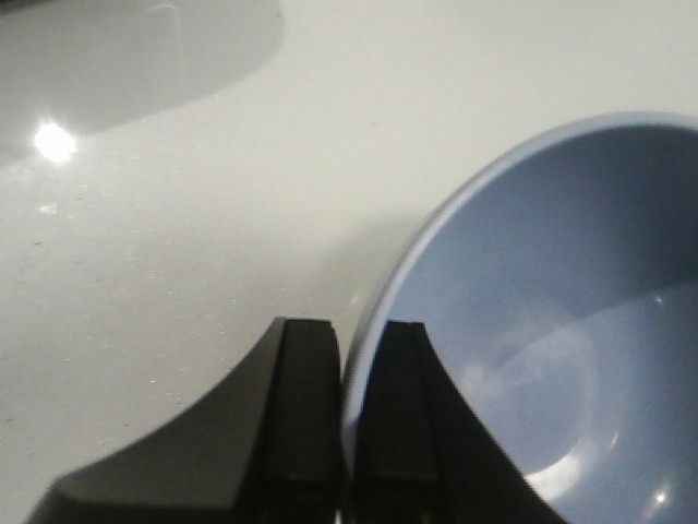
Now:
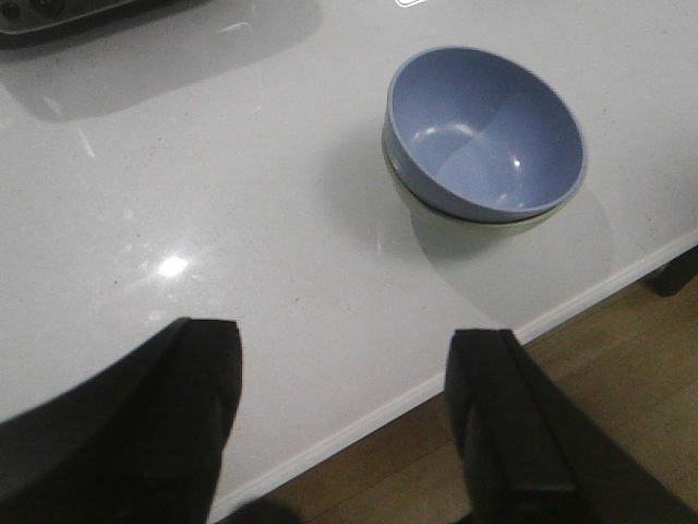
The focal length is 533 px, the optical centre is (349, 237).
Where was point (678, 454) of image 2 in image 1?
hidden
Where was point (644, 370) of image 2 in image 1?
hidden
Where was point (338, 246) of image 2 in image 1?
hidden
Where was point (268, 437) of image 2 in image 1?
out of view
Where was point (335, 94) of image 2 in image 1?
[299, 177]
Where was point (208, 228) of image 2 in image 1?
[122, 403]
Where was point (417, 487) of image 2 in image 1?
hidden
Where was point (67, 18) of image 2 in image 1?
out of view
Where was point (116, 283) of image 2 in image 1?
out of view
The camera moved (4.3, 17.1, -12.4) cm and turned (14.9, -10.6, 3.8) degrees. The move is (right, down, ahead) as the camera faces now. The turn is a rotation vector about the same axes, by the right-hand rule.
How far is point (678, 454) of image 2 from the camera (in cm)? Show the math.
Same point in image 1: hidden, so can't triangulate
Depth ~ 102.6 cm
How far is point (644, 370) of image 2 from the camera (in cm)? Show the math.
Same point in image 1: hidden, so can't triangulate
Depth ~ 110.7 cm
